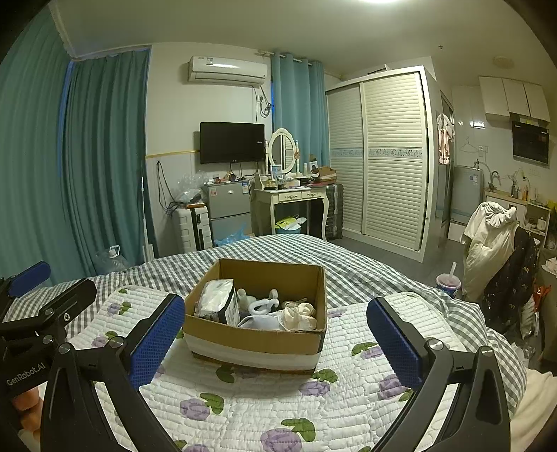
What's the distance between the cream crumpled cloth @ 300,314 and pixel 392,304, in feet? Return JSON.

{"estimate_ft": 0.7}

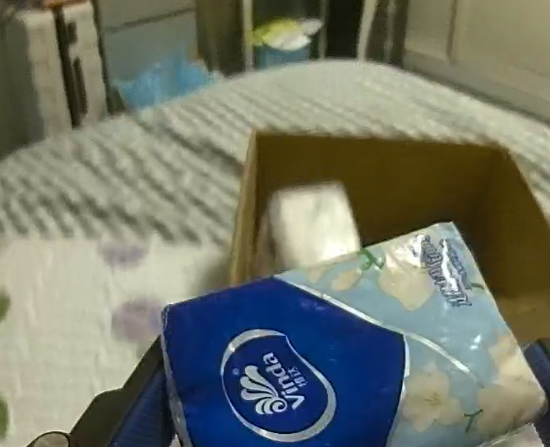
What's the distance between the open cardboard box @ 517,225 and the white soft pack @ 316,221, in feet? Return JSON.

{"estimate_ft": 0.6}

